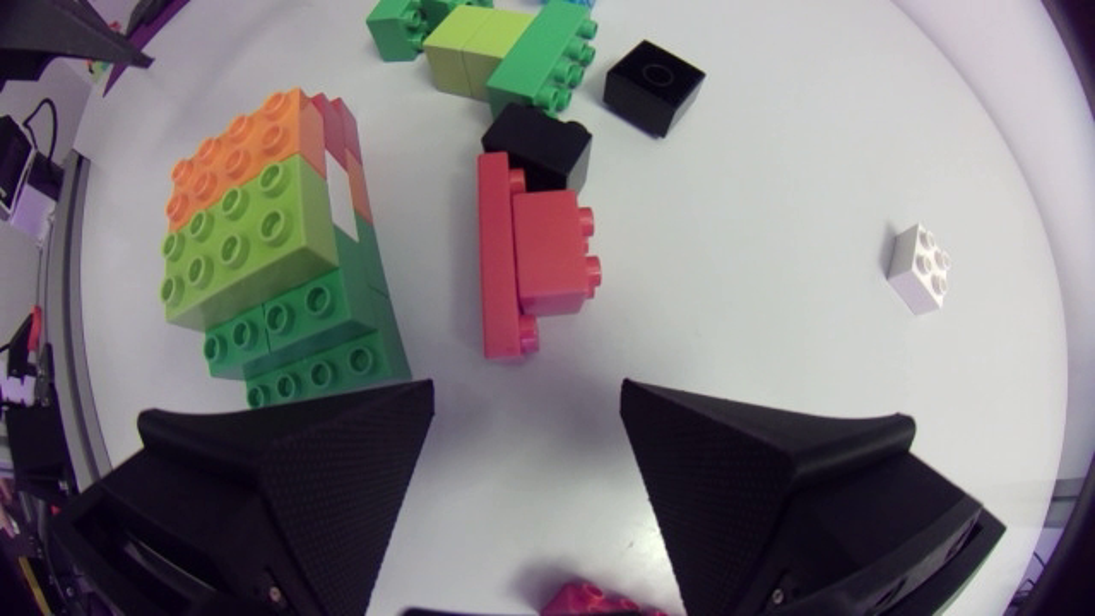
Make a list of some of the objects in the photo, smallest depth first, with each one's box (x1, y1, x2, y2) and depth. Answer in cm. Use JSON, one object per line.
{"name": "lime green toy brick", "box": [161, 154, 337, 330], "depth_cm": 8.4}
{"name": "orange toy brick", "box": [166, 89, 325, 231], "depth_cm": 9.5}
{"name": "green toy brick", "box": [202, 306, 270, 378], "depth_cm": 9.6}
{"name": "red toy brick", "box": [539, 582, 640, 616], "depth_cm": 9.8}
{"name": "red toy brick", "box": [477, 152, 539, 359], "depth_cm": 10.2}
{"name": "red toy brick", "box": [513, 190, 601, 317], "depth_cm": 10.6}
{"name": "green toy brick", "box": [246, 293, 411, 407], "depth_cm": 11.2}
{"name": "black toy brick", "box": [481, 103, 592, 192], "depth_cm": 11.4}
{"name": "lime green toy brick", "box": [488, 2, 597, 116], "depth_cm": 12.4}
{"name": "red toy brick", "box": [311, 92, 347, 169], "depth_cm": 12.8}
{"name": "lime green toy brick", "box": [462, 10, 534, 101], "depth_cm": 13.1}
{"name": "lime green toy brick", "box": [424, 5, 491, 96], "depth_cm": 13.1}
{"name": "green toy brick", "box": [356, 217, 390, 296], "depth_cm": 13.2}
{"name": "black toy brick", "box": [604, 41, 705, 137], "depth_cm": 13.2}
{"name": "red toy brick", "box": [332, 98, 363, 163], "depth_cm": 14.8}
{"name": "green toy brick", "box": [366, 0, 429, 62], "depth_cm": 14.8}

